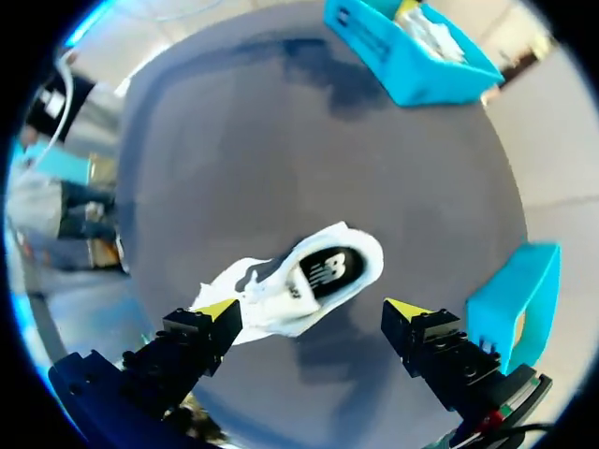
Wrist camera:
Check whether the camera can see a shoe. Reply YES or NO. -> YES
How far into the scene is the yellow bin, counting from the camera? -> I don't see the yellow bin anywhere in the frame.
